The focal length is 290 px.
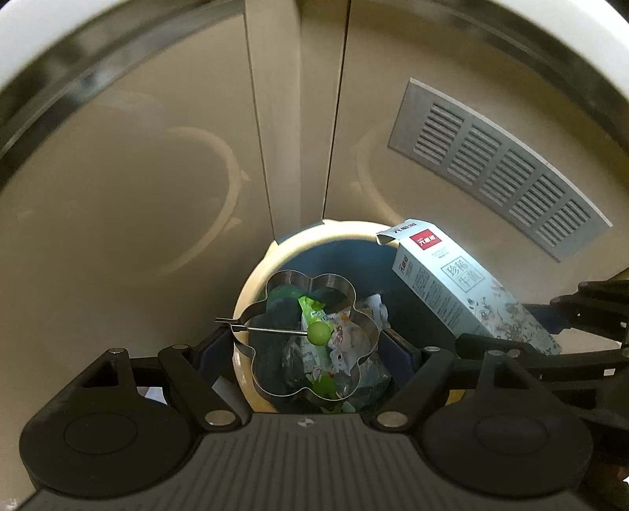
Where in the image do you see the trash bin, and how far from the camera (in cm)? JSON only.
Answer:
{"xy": [252, 275], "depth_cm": 33.5}

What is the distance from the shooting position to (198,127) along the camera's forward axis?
0.630 feet

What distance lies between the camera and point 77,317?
168 millimetres

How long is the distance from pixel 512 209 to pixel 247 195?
0.907 ft

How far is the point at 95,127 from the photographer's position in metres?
0.117

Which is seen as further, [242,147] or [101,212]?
[242,147]

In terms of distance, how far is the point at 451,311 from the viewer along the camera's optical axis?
16.3cm

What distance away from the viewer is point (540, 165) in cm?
17.8

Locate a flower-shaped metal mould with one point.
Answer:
[305,340]

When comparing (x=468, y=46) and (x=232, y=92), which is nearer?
(x=468, y=46)

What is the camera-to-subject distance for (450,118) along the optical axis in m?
0.205

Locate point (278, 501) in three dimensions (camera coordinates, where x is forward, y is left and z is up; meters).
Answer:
(0.038, 0.005, -0.040)

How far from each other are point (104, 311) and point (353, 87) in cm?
29.3

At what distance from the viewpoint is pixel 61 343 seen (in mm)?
160

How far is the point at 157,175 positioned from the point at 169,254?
0.084 metres

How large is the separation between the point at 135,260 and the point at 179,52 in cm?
15.7

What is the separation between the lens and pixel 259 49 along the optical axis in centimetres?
18.9

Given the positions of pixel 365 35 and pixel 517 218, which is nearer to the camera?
pixel 365 35

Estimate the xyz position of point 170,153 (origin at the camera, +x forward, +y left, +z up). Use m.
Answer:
(0.182, 0.100, 0.079)
